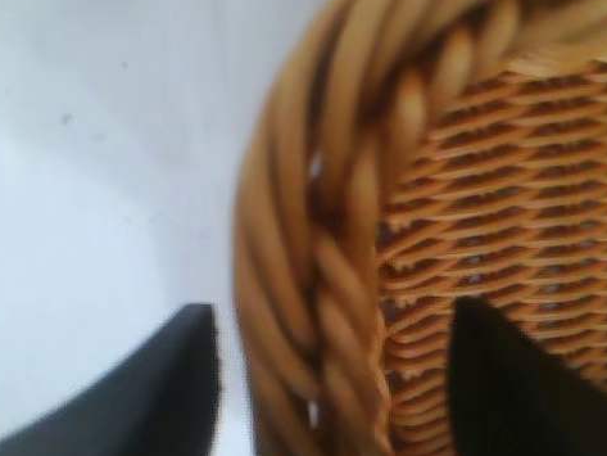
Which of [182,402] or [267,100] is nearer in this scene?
[182,402]

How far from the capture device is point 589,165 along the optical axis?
0.539 ft

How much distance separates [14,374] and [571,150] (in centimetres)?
14.8

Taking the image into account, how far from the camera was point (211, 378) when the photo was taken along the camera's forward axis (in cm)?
11.6

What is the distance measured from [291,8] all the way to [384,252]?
0.204ft

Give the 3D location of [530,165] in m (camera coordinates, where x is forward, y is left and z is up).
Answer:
(0.160, -0.056, 0.016)

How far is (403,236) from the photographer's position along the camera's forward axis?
16.1 centimetres

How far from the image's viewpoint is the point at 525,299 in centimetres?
17.4

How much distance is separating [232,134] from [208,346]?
0.064 metres

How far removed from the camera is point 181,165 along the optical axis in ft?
0.529

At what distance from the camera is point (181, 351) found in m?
0.099

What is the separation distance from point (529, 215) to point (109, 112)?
0.343 ft

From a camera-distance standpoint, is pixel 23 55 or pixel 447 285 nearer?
pixel 23 55

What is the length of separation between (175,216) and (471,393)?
8.7 centimetres

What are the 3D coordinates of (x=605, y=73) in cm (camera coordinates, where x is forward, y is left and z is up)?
(15.6, -7.3, 3.7)

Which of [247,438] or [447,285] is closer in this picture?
[447,285]

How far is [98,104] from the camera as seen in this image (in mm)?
153

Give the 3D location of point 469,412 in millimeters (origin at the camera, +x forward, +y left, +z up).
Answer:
(110, -28, -31)

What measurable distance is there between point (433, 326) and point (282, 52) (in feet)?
0.259

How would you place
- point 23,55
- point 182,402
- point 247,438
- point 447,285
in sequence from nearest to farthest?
point 182,402
point 23,55
point 447,285
point 247,438

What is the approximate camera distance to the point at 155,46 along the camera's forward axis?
0.151 meters

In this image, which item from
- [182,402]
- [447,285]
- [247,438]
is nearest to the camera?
[182,402]

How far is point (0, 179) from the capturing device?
15.3cm
